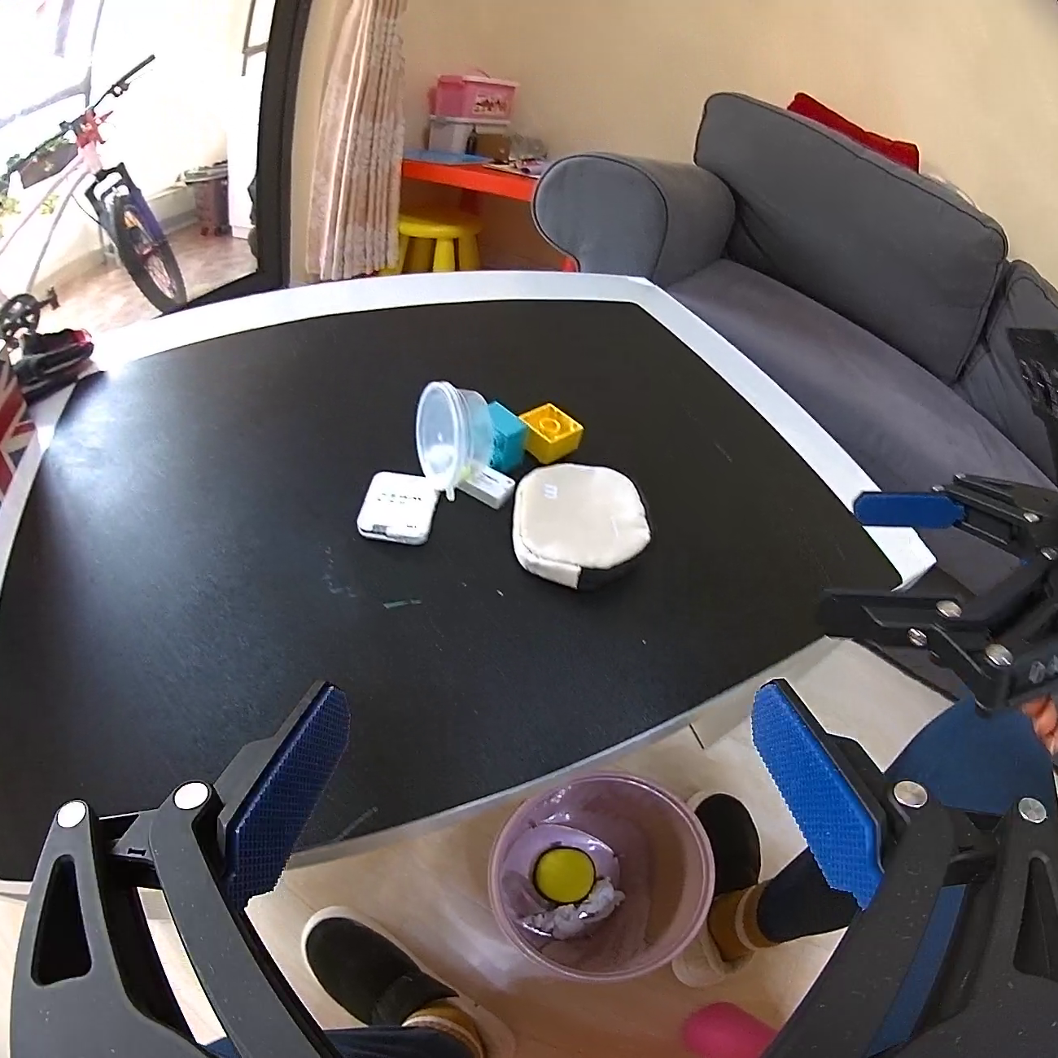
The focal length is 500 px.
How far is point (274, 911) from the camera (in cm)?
42.4
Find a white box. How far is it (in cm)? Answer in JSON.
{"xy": [397, 518], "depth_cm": 26.3}
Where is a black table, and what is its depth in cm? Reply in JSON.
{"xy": [180, 611], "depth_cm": 20.7}
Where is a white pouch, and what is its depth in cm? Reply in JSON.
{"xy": [583, 526], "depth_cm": 27.2}
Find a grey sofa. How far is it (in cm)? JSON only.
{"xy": [831, 269], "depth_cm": 86.5}
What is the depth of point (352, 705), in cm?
20.3
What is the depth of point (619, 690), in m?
0.23
